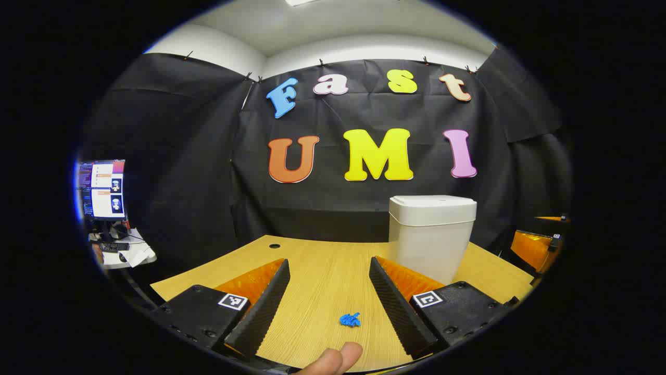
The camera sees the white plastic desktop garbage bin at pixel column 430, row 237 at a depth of 28 centimeters.
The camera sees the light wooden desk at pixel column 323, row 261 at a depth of 53 centimeters.
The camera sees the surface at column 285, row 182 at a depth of 81 centimeters.
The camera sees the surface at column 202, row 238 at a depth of 63 centimeters.
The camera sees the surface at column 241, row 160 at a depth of 82 centimeters.
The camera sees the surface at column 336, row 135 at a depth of 80 centimeters.
